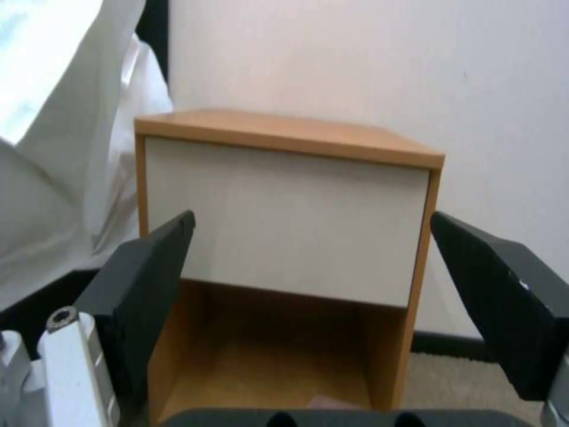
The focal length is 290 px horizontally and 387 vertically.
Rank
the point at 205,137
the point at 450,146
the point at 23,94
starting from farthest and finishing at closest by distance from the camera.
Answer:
the point at 450,146
the point at 205,137
the point at 23,94

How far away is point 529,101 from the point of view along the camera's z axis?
0.632 meters

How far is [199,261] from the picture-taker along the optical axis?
40.2 centimetres

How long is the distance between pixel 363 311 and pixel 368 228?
0.318 m

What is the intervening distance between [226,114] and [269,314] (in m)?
0.393

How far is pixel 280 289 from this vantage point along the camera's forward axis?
1.329 feet

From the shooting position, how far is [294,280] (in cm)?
40.0

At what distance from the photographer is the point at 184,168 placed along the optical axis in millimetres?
371

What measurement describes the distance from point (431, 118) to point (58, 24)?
0.687 m

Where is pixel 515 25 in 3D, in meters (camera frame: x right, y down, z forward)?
(0.489, -0.297, 0.603)

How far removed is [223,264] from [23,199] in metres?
0.224

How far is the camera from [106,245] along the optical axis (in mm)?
405

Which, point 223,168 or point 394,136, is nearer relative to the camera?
point 223,168

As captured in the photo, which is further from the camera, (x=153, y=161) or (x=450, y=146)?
(x=450, y=146)

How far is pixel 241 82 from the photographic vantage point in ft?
2.171

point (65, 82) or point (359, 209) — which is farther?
point (359, 209)

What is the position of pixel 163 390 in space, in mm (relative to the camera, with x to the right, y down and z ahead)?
(-209, 231, 499)

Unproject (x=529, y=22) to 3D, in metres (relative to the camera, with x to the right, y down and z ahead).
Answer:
(0.515, -0.300, 0.600)

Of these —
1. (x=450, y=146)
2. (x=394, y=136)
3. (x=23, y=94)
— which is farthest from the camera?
(x=450, y=146)

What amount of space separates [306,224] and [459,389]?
1.965 feet

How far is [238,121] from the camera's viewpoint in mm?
434

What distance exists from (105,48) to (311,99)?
21.12 inches

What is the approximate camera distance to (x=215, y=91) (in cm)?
67.0
